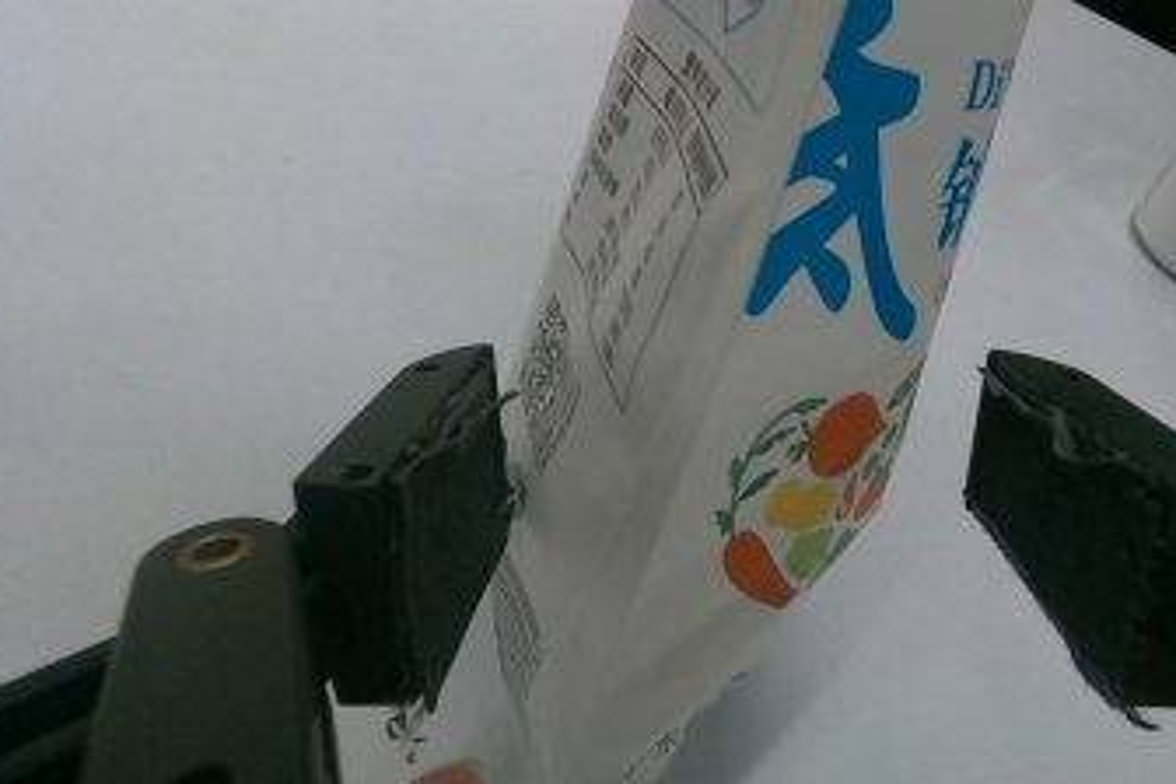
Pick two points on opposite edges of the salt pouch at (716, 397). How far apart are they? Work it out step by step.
Physical size ≈ 5.3 cm
Edges: (523, 345), (898, 446)
Size in pixels = √((898 - 523)² + (446 - 345)²) = 388 px
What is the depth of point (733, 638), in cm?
10.9
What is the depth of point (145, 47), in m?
0.26
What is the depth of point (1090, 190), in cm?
33.5
